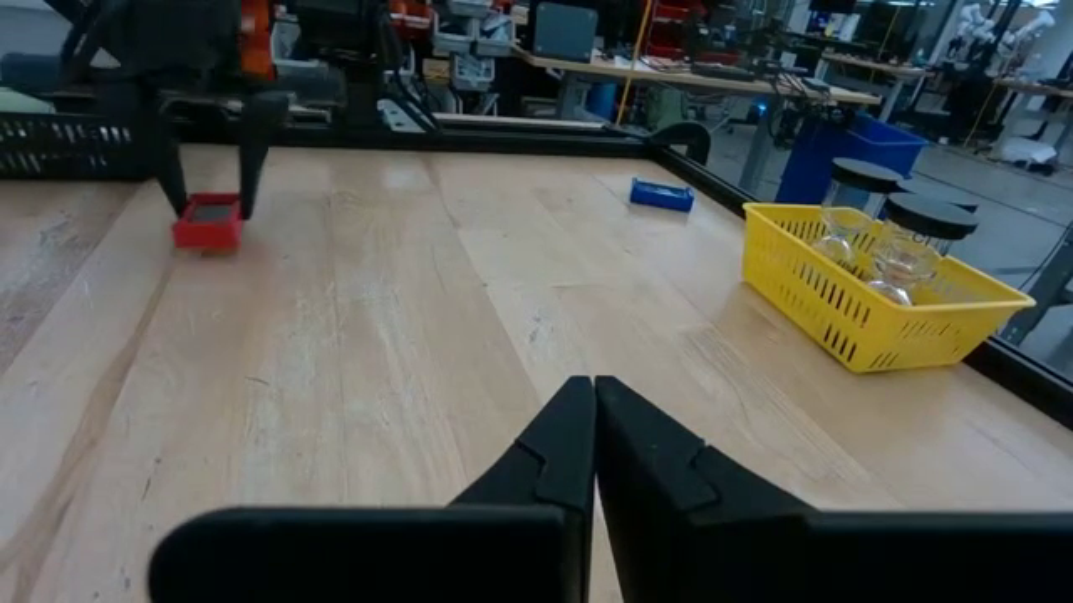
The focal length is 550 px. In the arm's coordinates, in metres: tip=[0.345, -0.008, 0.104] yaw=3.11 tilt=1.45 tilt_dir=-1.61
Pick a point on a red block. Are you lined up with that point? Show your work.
Red block: pixel (207, 221)
Spot straight below the gripper: below the picture
Gap right in the picture ≈ -0.222 m
Gap up in the picture ≈ 0.242 m
Picture right, in the arm's axes = (cos(yaw), sin(yaw)) = (cos(3.11), sin(3.11)) = (-1.000, 0.032)
Picture up, in the arm's axes = (-sin(yaw), cos(yaw)) = (-0.032, -1.000)
Move = gap right × picture right + gap up × picture up = -0.222 × (-1.000, 0.032) + 0.242 × (-0.032, -1.000) = (0.214, -0.249) m
Target = tip + move = (0.345, -0.008) + (0.214, -0.249) = (0.559, -0.257) m
Distance to move = √(0.214² + (-0.249)²) = 0.328 m
Lined up (within 0.02 m)? 0.328 ≥ 0.02, so no
